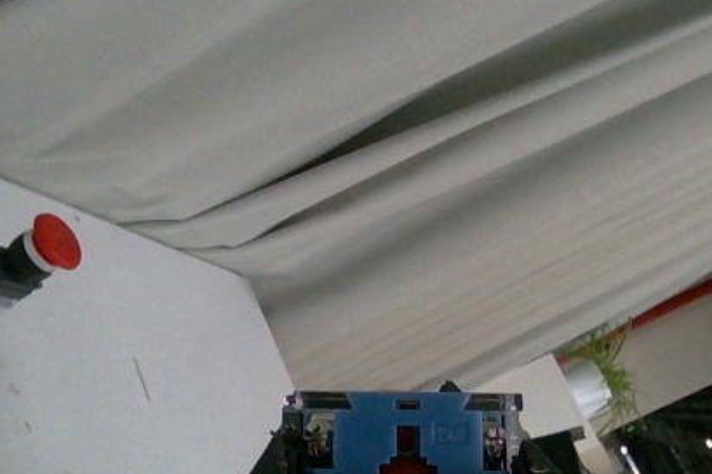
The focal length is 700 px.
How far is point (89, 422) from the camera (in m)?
0.503
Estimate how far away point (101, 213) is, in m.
0.652
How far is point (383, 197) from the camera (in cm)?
77.0
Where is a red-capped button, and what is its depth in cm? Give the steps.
Location: (21, 262)
Endpoints: (0, 246), (27, 295)
Size in pixels = √((27 − 0)² + (295 − 246)²) = 56 px
Real size ≈ 3.4 cm
Depth = focal length × real size / size in pixels = 700 × 3.4 / 56 = 42.5 cm
